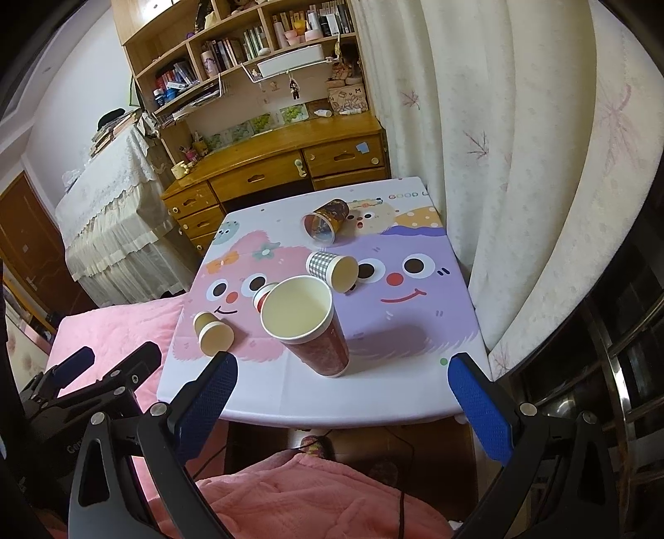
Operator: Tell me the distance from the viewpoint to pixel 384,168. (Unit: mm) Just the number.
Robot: 1497
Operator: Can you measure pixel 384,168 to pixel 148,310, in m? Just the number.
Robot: 1.525
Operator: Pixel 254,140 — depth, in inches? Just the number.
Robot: 68.9
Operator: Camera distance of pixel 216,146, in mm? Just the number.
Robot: 1975
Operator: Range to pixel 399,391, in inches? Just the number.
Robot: 18.9
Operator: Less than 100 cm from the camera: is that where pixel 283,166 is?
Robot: no
